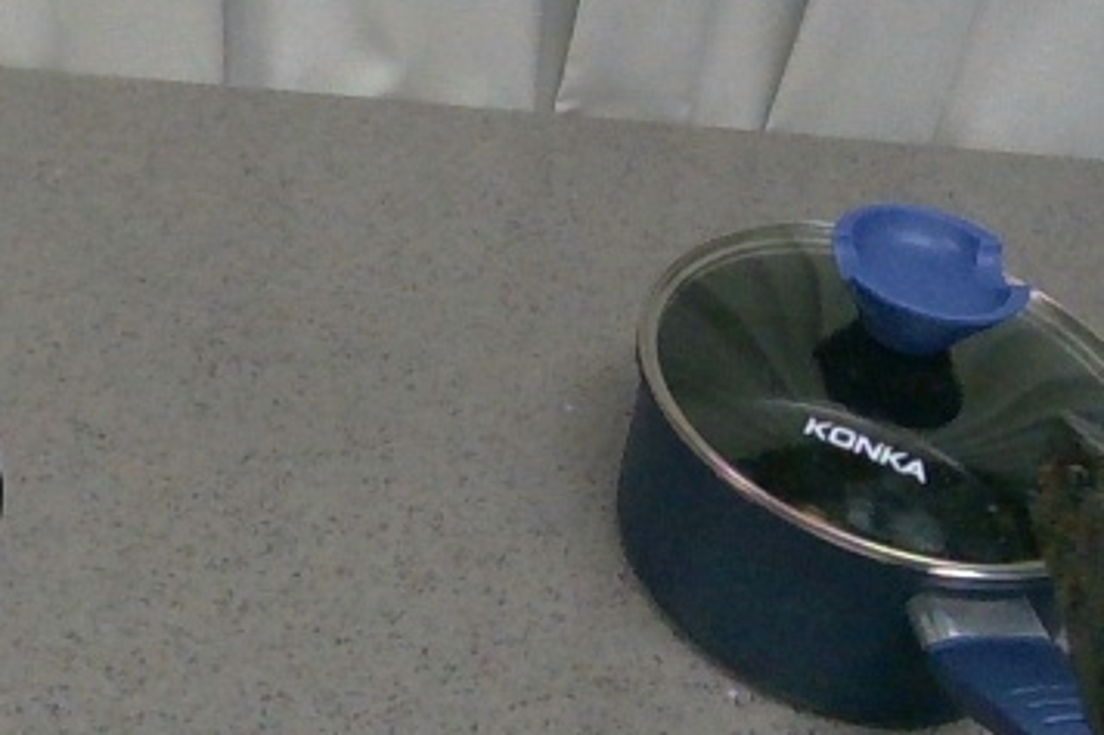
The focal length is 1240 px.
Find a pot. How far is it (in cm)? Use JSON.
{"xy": [860, 398], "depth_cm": 38.5}
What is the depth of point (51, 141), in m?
0.672
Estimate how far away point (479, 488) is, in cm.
47.4
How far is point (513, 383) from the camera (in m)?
0.527
